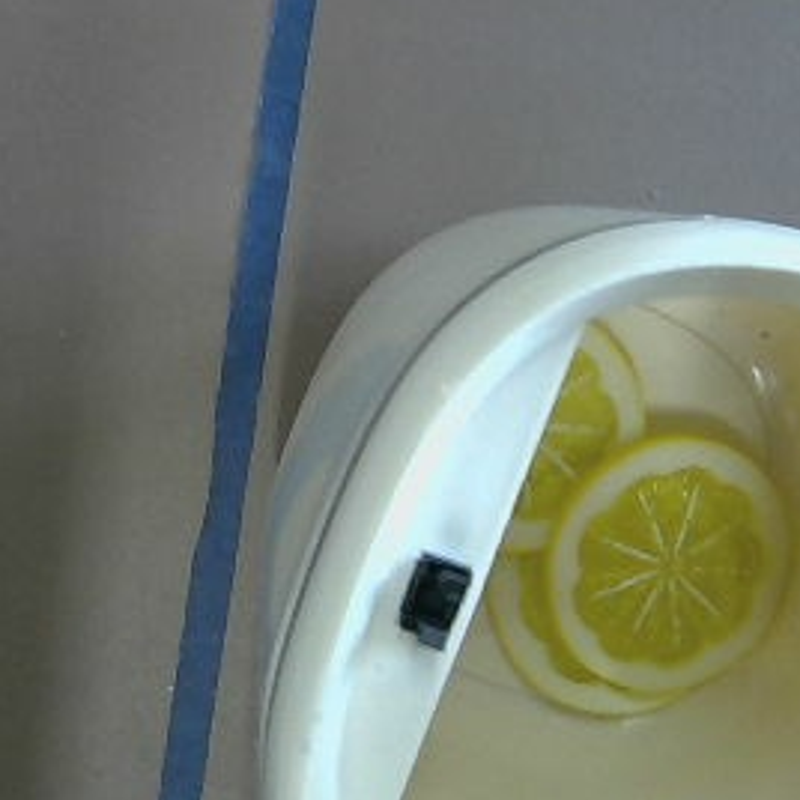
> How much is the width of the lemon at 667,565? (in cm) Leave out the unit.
5.5
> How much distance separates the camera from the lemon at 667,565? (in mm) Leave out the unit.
324
